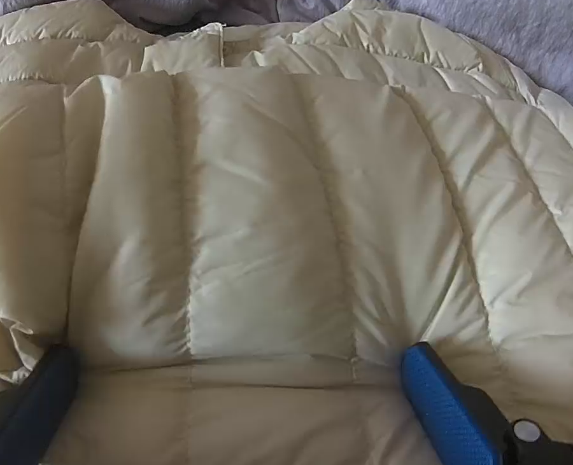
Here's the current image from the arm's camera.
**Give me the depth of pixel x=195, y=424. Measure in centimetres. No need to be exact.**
about 8 centimetres

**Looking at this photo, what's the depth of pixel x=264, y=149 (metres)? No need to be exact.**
about 0.11 metres

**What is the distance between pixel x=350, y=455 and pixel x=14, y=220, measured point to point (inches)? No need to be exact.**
about 4 inches

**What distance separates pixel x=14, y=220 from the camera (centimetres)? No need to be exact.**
about 8 centimetres

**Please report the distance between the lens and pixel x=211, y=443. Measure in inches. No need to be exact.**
about 3 inches

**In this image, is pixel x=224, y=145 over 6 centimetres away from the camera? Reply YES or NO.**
YES

